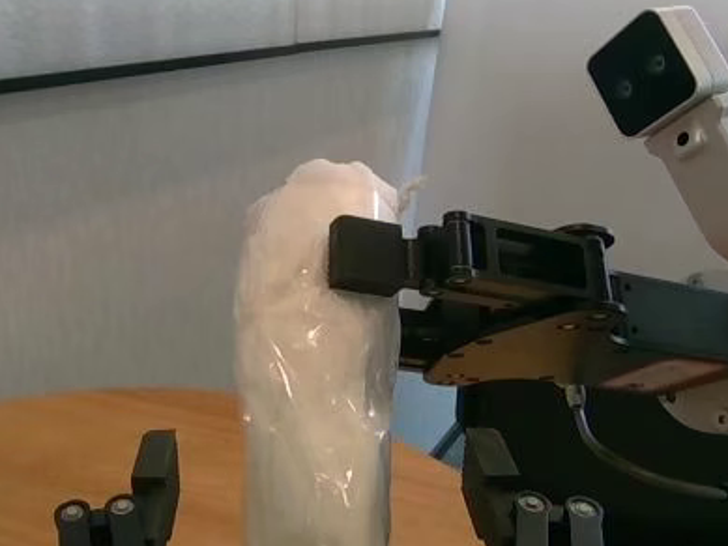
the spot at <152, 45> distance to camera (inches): 25.9
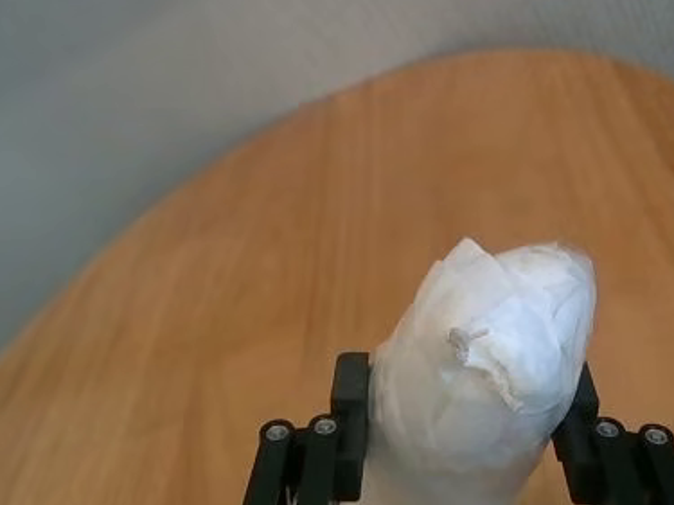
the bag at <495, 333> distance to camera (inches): 5.0
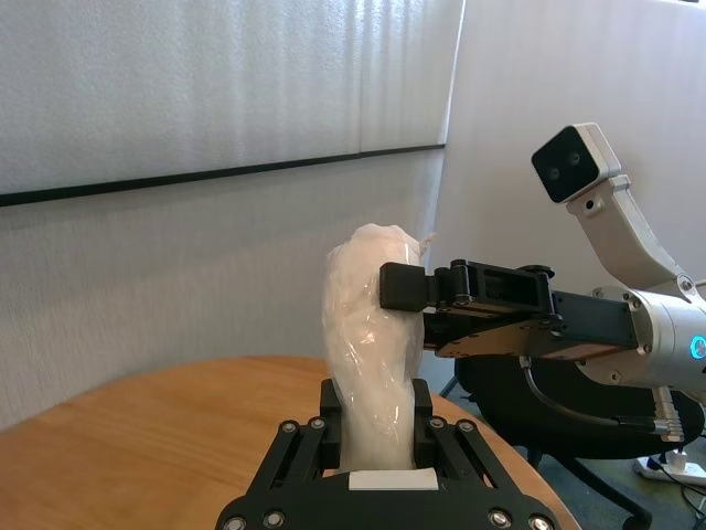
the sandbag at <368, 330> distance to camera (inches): 6.6
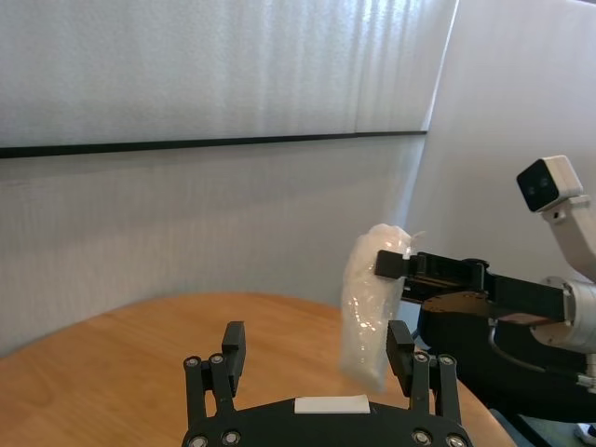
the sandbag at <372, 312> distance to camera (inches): 10.5
